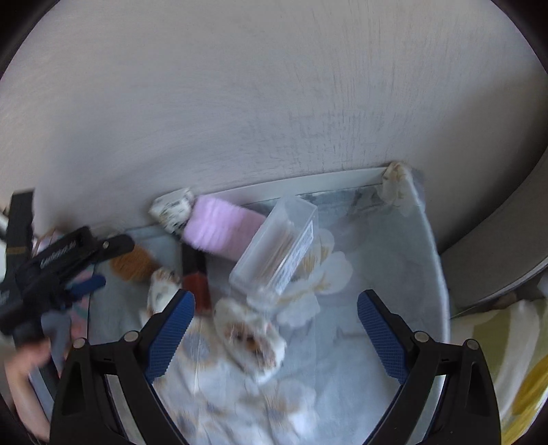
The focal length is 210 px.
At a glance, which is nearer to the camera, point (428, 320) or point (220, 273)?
point (428, 320)

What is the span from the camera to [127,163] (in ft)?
0.493

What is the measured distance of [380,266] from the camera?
0.518 feet

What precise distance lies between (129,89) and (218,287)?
0.179m

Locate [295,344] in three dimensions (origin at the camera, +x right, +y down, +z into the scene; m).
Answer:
(0.017, 0.090, 0.149)

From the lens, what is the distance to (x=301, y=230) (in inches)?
6.57

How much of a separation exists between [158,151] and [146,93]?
0.181 ft

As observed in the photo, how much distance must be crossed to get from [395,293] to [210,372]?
0.174 meters

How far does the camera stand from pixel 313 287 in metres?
0.166

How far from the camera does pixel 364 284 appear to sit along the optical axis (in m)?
0.155

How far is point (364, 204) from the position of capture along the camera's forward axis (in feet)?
0.593

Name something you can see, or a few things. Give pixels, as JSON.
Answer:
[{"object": "pink block", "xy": [223, 230]}, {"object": "grey wall", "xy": [274, 103]}]

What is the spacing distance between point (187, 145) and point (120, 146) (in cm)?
6.7

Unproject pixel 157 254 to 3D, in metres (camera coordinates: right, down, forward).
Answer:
(-0.137, 0.027, 0.221)

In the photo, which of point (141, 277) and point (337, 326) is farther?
point (141, 277)

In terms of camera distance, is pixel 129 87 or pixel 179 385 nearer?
pixel 129 87

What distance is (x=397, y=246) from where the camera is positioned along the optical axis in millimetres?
161

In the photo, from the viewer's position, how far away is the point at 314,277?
16.9cm
